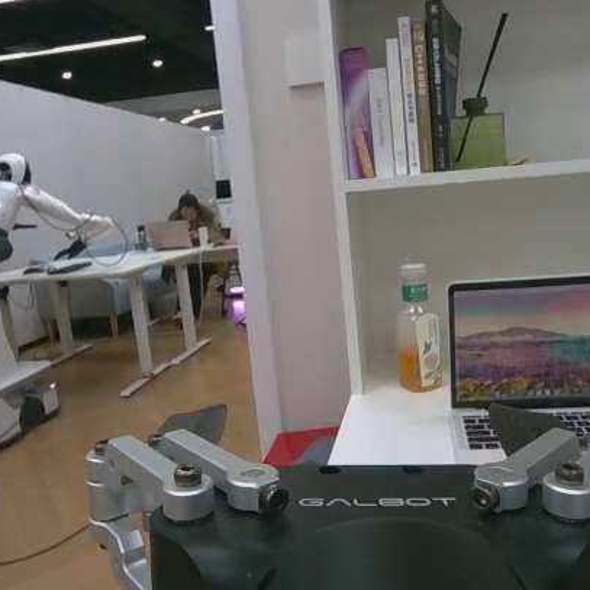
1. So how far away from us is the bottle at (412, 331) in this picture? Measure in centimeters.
89.7 centimeters
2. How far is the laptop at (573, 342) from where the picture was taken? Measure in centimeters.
73.0 centimeters
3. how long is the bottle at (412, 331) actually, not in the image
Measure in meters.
0.206 meters
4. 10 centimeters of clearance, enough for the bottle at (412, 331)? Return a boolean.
true
